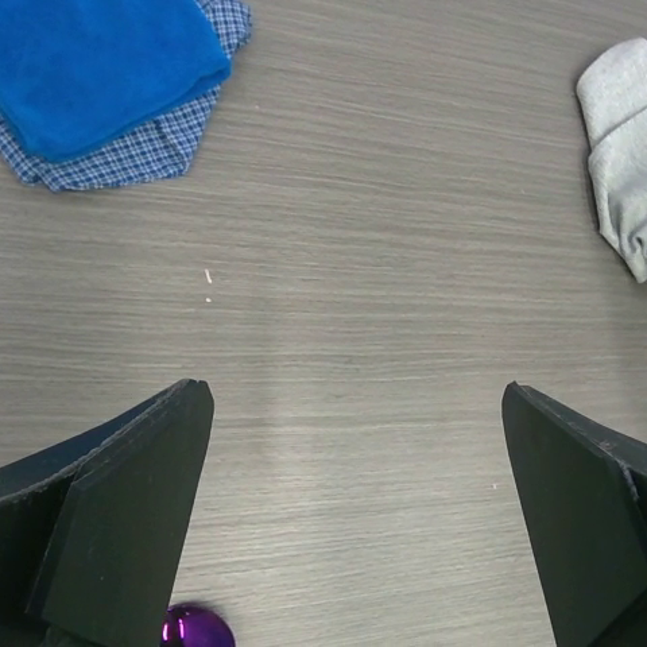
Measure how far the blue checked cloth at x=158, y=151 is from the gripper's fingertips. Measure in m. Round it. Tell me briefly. The blue checked cloth is 0.31 m away.
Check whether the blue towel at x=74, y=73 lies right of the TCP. no
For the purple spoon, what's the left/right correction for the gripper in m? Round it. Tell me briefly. It's 0.11 m left.
